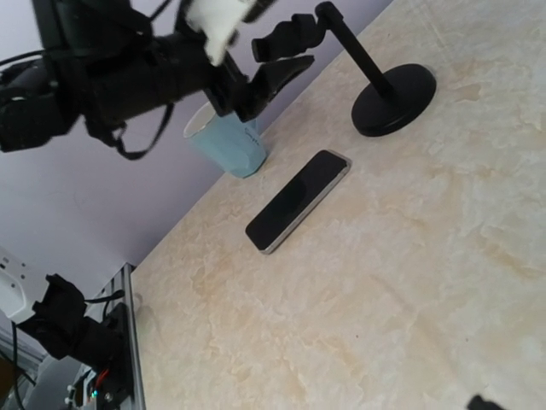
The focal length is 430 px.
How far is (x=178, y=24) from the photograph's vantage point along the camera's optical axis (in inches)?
14.56

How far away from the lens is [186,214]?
0.738 m

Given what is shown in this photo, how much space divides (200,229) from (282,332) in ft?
0.980

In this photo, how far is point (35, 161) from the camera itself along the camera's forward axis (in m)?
0.671

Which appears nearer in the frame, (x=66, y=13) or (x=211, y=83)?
(x=66, y=13)

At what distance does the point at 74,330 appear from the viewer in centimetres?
53.5

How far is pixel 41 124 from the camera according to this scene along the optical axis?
32.1 cm

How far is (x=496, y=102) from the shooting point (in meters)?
0.396

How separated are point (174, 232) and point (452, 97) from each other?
1.584 ft

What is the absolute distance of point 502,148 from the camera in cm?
35.7

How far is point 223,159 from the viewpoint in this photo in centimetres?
62.7

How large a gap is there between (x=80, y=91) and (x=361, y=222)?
28.3 centimetres

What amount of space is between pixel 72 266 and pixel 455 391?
0.701 meters

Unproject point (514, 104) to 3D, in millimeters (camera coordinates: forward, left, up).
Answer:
(375, -234, 96)

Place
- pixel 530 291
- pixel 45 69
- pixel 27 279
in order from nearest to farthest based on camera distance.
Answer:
pixel 530 291 → pixel 45 69 → pixel 27 279

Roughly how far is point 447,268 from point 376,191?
0.442 feet

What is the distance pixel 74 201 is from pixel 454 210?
2.020ft

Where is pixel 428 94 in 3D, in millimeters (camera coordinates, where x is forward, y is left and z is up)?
(468, -181, 126)

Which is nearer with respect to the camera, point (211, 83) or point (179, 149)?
point (211, 83)

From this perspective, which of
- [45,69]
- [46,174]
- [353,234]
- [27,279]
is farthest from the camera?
[46,174]

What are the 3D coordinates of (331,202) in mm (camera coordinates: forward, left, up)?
(482, -70, 4)

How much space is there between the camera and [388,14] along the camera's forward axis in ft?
2.269

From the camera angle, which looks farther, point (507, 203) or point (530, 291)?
point (507, 203)
